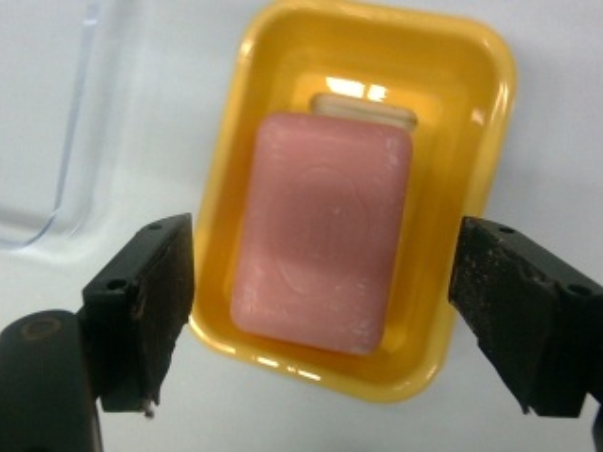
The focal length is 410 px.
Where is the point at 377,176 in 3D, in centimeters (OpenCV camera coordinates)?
(2.4, -1.6, 13.1)

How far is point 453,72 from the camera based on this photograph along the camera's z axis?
0.478ft

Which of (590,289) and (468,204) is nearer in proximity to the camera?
(590,289)

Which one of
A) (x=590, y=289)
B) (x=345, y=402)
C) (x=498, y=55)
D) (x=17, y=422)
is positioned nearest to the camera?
(x=17, y=422)

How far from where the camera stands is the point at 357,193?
0.132m

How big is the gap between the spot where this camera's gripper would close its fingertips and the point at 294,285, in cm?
2.6

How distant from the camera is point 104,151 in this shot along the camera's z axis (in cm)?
18.7

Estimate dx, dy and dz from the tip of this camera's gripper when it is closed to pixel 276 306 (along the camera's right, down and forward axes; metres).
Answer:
(-0.012, 0.020, 0.022)

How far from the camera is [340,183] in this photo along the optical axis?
13.2 cm

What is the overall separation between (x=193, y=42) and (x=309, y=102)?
65 mm

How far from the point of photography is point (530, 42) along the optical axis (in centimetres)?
16.3

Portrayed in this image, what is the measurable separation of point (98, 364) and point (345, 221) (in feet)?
0.275

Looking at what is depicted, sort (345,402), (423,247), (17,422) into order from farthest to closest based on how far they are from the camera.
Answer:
(345,402)
(423,247)
(17,422)

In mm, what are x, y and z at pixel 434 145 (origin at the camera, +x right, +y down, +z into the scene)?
(50, -30, 156)

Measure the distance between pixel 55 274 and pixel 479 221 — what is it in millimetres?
187

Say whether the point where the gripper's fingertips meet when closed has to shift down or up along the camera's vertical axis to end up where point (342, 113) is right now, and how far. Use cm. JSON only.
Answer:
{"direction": "up", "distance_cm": 5.1}

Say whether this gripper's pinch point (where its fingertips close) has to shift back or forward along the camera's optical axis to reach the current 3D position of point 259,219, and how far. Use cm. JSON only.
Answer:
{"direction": "forward", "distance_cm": 2.3}

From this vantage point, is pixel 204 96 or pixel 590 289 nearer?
pixel 590 289

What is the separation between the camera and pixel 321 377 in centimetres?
14.0

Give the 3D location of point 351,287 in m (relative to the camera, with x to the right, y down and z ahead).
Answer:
(0.016, 0.020, 0.132)

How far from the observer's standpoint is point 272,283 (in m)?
0.135

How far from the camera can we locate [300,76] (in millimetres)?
160

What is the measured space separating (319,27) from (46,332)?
0.127 m

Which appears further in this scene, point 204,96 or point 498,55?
point 204,96

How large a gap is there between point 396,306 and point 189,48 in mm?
142

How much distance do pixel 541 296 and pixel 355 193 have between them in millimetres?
68

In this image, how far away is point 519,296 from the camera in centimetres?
7.8
